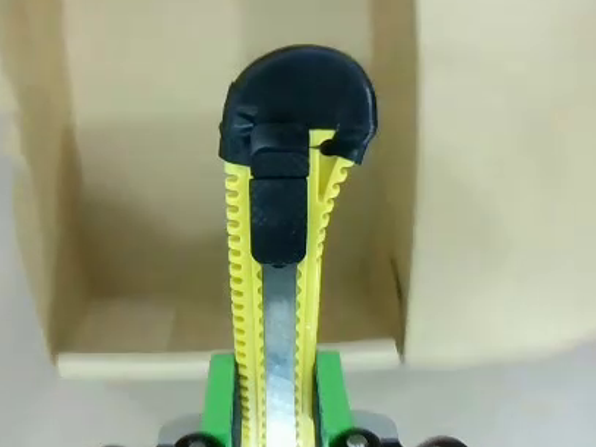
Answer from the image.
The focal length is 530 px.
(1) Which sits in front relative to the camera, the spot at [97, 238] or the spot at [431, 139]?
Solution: Closer: the spot at [431, 139]
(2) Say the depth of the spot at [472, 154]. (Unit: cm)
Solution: 22.6 cm.
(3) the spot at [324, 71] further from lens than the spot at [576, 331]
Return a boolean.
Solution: false
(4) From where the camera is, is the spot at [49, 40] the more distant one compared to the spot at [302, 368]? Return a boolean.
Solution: true
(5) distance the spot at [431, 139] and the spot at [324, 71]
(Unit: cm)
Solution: I get 12.5 cm.
